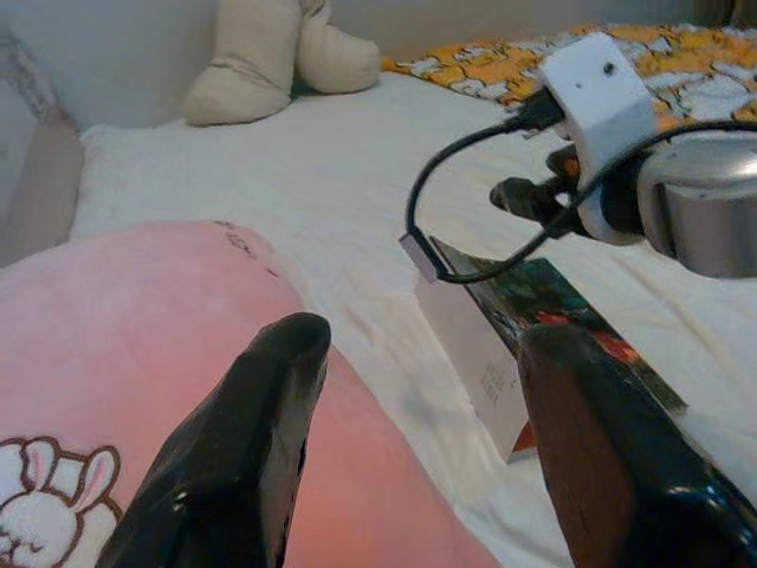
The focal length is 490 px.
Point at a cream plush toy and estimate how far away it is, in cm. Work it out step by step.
Pixel: (266, 38)
Edge pixels: (212, 62), (380, 62)
Span in the image = 380 - 212 = 168 px
True span: about 37.0 cm
Distance from the camera = focal length * true span / span in the image = 490 * 37.0 / 168 = 107.9 cm
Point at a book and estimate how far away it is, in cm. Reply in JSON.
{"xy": [479, 320], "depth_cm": 37.0}
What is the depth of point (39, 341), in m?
0.252
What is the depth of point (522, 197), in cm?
29.4
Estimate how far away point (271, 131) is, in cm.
94.3
